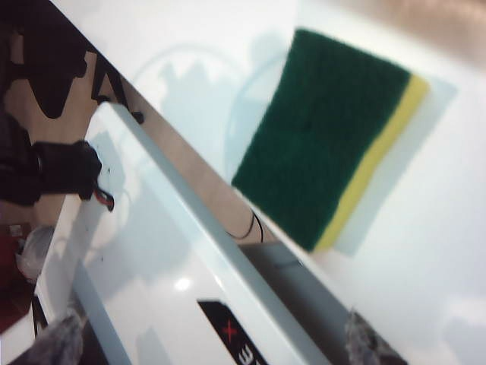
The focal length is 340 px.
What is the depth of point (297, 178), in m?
0.19
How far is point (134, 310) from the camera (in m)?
0.37
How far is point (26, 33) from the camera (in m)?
1.43
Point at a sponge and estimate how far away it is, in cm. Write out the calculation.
Location: (343, 103)
Opposite edges: (267, 214), (366, 53)
Span in pixels = sqrt((366 - 267)^2 + (214 - 53)^2) = 189 px
Physical span ≈ 10.0 cm
Distance from the camera = focal length * physical span / span in pixels = 340 * 10.0 / 189 = 18.0 cm
